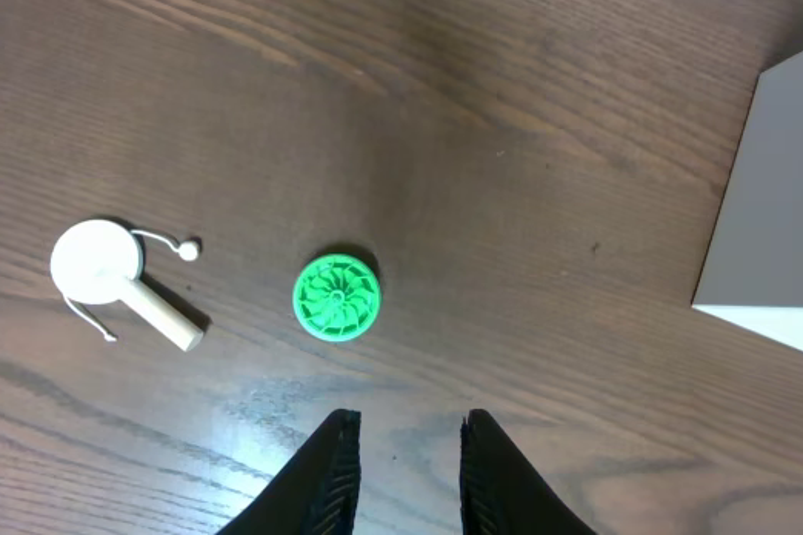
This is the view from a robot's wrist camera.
How much space is there between your fingertips and the box @ (796, 268)?
Answer: 28.1 centimeters
Determine if the end effector, advanced 8 centimeters along its pointing direction, would still be short of the green round toy @ (334, 291). (Y/N)
Answer: Y
What's the sideways correction so the jaws line up with the green round toy @ (334, 291)?
Answer: 3.9 centimeters to the left
